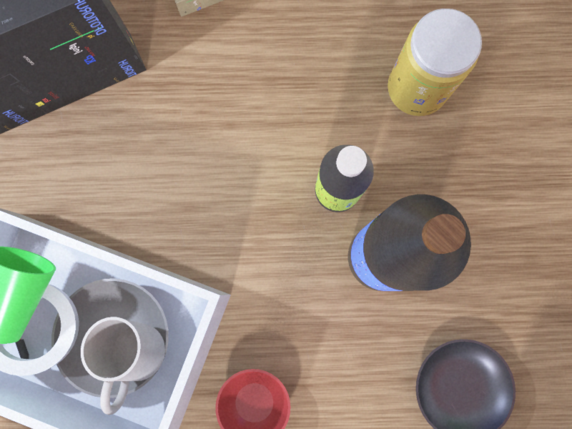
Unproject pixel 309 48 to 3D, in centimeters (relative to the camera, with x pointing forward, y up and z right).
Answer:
(79.2, 22.8, 3.3)

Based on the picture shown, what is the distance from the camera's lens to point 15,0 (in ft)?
1.912

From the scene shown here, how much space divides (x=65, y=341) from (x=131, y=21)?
0.435 m

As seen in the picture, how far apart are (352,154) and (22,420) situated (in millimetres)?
448

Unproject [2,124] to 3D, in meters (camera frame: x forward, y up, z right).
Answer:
(0.754, 0.117, -0.371)

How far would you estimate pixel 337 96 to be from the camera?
782mm

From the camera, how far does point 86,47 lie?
26.34 inches

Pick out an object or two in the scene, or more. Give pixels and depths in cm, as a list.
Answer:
- bottle (411, 246): 47.9 cm

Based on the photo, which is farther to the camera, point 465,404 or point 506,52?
point 506,52

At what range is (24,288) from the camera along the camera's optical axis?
610 millimetres

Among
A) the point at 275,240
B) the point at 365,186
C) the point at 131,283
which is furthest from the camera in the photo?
the point at 275,240

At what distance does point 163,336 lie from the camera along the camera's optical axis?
70.9 centimetres

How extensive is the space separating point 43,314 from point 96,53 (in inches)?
13.22

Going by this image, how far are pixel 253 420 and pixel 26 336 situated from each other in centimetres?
30.9

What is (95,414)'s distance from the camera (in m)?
0.699

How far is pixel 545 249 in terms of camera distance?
75.4 centimetres

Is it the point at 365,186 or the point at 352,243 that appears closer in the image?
the point at 365,186

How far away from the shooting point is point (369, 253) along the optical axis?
560 mm
